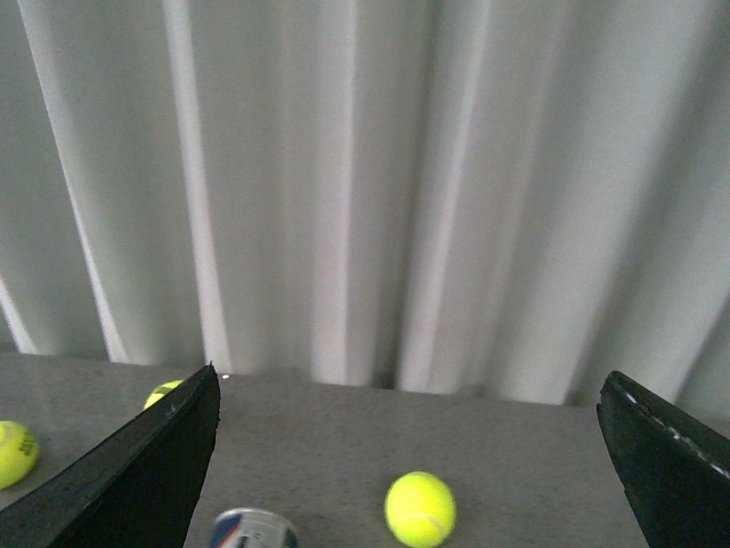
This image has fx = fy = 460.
Prompt: Tell me the gap between the fingertips and the can.
Response: 35.1 cm

Prompt: Tell me the gap between the fingertips and the yellow ball at 419,501.
Response: 36.8 cm

